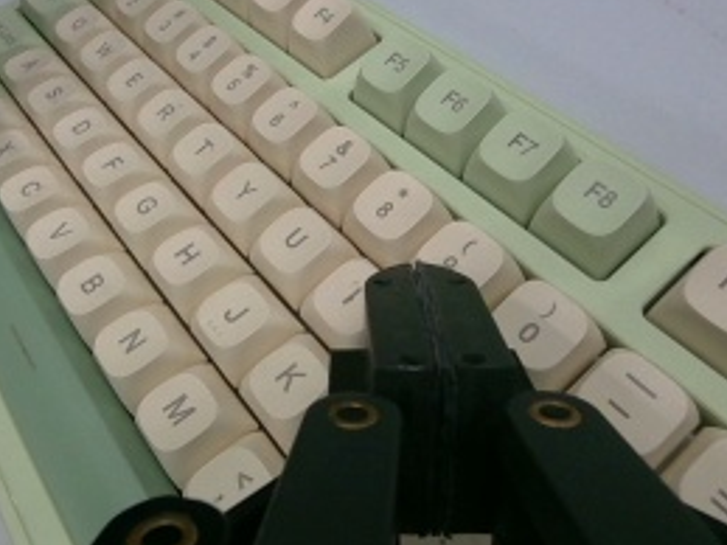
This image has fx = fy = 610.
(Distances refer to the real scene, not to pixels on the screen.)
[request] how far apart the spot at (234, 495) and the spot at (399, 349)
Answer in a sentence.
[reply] The distance of the spot at (234, 495) from the spot at (399, 349) is about 4.5 cm.
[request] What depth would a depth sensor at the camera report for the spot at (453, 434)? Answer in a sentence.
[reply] The distance from the camera to the spot at (453, 434) is 7.1 cm.
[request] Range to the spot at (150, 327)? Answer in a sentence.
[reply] From the viewpoint of this photo, the spot at (150, 327) is 12.2 cm away.
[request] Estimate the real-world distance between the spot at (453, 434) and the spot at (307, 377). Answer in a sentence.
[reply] The real-world distance between the spot at (453, 434) and the spot at (307, 377) is approximately 4.4 cm.
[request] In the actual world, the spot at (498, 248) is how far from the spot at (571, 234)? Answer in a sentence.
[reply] The Euclidean distance from the spot at (498, 248) to the spot at (571, 234) measures 1.4 cm.
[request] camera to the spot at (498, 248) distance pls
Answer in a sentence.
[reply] The spot at (498, 248) lies at roughly 11.3 cm from the camera.
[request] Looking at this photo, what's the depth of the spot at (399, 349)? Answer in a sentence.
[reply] The z-distance from the camera to the spot at (399, 349) is 7.5 cm.
